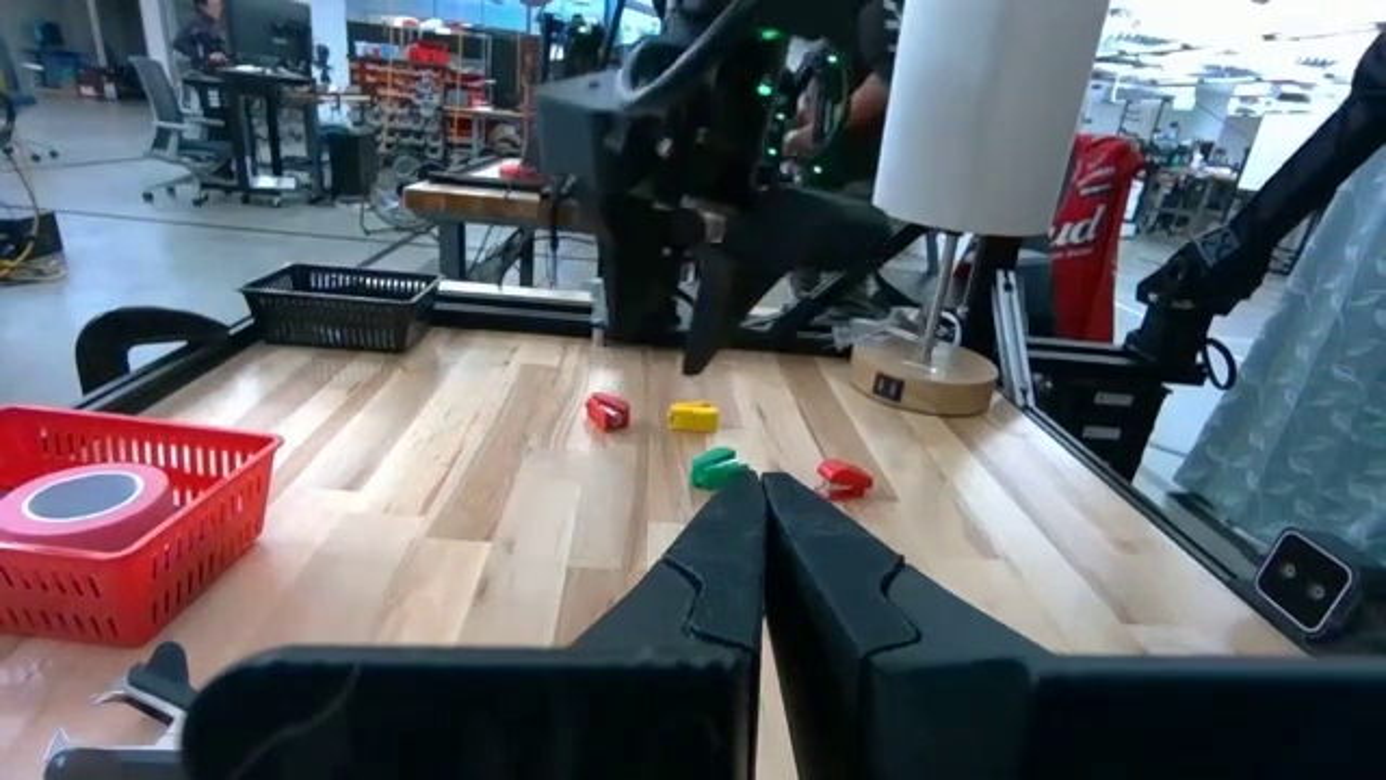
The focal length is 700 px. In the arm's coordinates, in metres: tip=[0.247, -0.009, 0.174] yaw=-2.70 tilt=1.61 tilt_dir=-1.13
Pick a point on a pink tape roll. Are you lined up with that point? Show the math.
Pink tape roll: pixel (79, 499)
Spot straight below the gripper: below the image
Offset right in the image ≈ -0.281 m
Offset up in the image ≈ 0.186 m
Image right, in the arm's axes = (cos(yaw), sin(yaw)) = (cos(-2.70), sin(-2.70)) = (-0.904, -0.427)
Image up, in the arm's axes = (-sin(yaw), cos(yaw)) = (0.427, -0.904)
Move = offset right · image right + offset up · image up = -0.281 · (-0.904, -0.427) + 0.186 · (0.427, -0.904) = (0.333, -0.048) m
New position = tip + move = (0.247, -0.009) + (0.333, -0.048) = (0.580, -0.057) m
Distance to move = √(0.333² + (-0.048)²) = 0.336 m
Lined up (within 0.02 m)? 0.336 ≥ 0.02, so no
